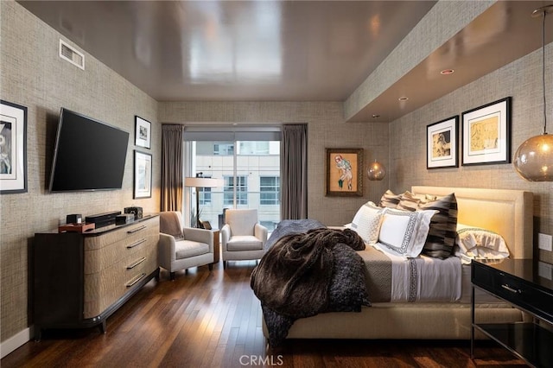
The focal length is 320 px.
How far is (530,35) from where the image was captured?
2.32 m

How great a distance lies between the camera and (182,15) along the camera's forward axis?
2.79 metres

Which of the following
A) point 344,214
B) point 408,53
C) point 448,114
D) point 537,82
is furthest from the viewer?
point 344,214

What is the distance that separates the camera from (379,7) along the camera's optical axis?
262 centimetres

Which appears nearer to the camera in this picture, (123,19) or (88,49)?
(123,19)

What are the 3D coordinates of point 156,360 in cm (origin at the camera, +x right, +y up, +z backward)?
(-91, -134, -245)

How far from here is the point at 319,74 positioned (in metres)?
4.26

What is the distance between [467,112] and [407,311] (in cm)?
221

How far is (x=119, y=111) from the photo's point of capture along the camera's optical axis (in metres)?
4.35

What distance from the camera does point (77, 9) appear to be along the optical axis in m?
2.69

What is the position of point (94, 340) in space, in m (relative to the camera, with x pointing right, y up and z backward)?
(-1.56, -1.34, -2.77)

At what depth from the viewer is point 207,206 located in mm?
6320

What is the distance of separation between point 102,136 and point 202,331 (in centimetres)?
235

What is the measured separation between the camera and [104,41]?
3297 mm

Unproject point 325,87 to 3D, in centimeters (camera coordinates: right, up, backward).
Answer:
(73, 144, -485)

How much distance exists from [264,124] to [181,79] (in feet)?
6.16

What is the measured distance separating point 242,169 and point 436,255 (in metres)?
4.11

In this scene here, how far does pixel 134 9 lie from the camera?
2.70 meters

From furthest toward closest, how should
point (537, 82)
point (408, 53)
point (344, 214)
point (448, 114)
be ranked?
point (344, 214) > point (448, 114) > point (408, 53) > point (537, 82)

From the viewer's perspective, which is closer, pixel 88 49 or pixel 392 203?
pixel 88 49

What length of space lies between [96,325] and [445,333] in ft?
9.83

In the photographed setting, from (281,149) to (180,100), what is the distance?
1.99 meters

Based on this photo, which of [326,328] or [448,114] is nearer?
[326,328]
